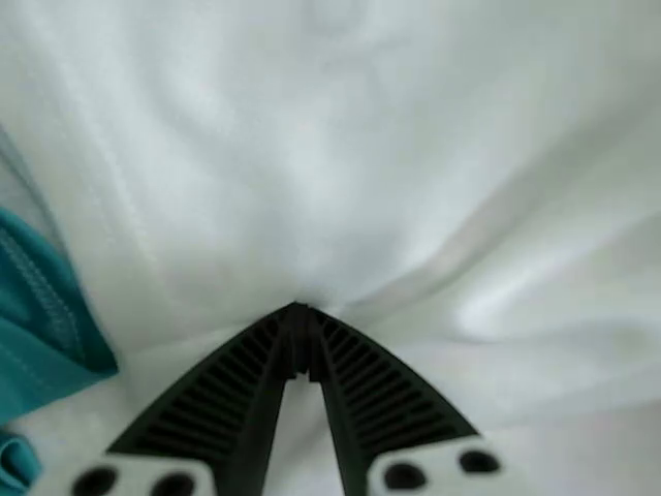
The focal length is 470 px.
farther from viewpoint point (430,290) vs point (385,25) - point (430,290)
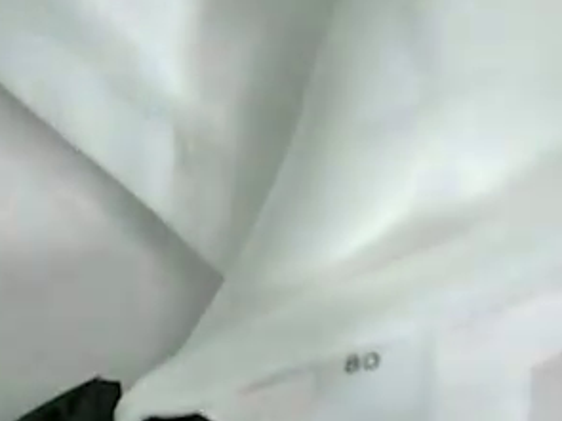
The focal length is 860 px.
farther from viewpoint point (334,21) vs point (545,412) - point (545,412)
